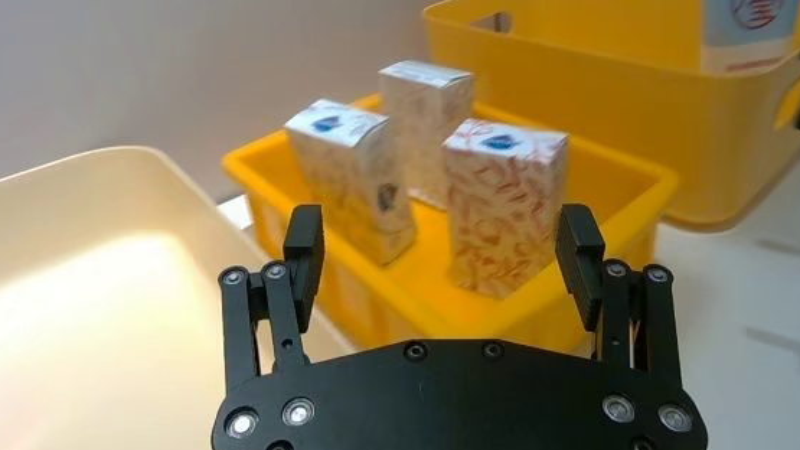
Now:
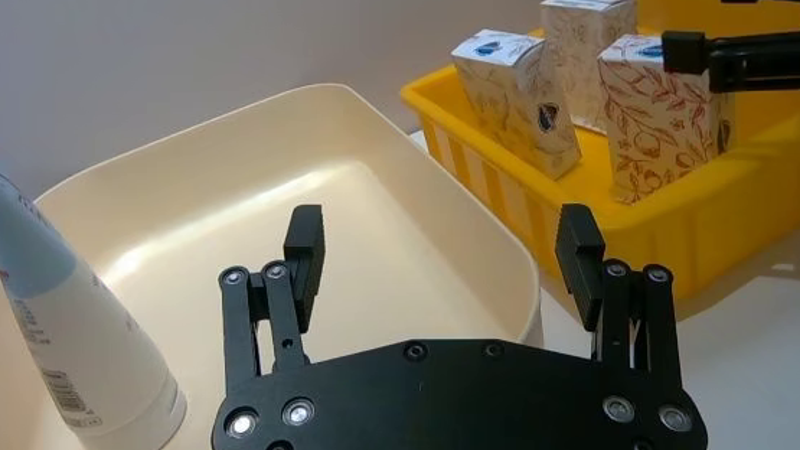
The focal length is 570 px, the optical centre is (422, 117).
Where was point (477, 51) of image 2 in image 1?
[315, 125]
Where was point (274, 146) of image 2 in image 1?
[59, 219]
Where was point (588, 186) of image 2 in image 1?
[424, 266]
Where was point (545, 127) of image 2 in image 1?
[384, 208]
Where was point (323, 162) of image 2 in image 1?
[123, 236]
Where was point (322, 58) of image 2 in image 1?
[127, 115]
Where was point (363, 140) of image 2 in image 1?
[176, 214]
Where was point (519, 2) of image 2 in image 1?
[354, 62]
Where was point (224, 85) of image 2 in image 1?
out of view
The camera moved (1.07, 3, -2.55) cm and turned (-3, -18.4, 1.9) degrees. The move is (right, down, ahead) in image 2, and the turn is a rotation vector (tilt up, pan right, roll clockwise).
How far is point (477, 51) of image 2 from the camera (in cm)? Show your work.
Same point in image 1: (315, 125)
Lens distortion: small
Without the rotation = (315, 125) rotated by (3, 18.4, -1.9) degrees = (500, 95)
Parallax in y = 95 - 51 = 44 px
Pixels from centre = 95 - 117 = -22 px
Depth = (focal length × move down - pixels from centre × move ahead) / parallax = (570 × 3 - (-22) × (-2.55)) / 44 = (1710 - 56.1) / 44 = 1653.9 / 44 = 37.6 cm
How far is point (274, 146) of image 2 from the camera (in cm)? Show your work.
Same point in image 1: (59, 219)
Lens distortion: small
Without the rotation = (59, 219) rotated by (3, 18.4, -1.9) degrees = (283, 185)
Parallax in y = 185 - 146 = 39 px
Pixels from centre = 185 - 117 = 68 px
Depth = (focal length × move down - pixels from centre × move ahead) / parallax = (570 × 3 - 68 × (-2.55)) / 39 = (1710 - (-173.4)) / 39 = 1883.4 / 39 = 48.3 cm
